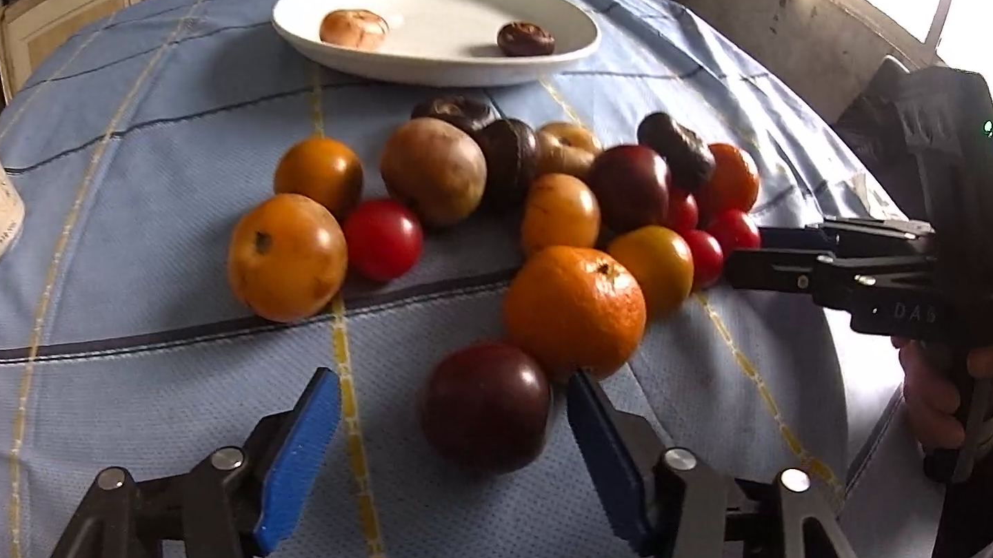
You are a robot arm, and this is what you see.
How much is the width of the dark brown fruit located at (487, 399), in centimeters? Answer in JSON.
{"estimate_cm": 3.3}
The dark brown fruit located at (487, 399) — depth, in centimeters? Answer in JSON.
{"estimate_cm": 10.3}
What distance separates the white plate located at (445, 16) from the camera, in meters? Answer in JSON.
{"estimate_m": 0.328}
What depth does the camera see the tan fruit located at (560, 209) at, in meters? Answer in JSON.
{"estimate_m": 0.148}
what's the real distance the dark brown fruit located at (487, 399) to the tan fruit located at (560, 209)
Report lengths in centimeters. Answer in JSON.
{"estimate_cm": 7.7}
